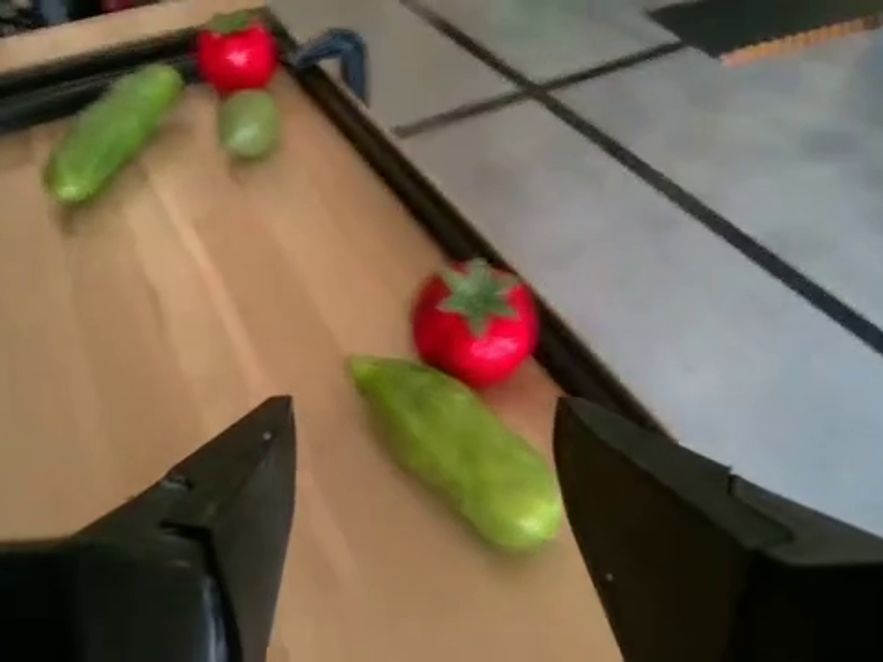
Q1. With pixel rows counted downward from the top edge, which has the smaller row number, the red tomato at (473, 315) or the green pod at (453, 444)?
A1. The red tomato

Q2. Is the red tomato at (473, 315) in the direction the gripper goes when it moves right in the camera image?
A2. Yes

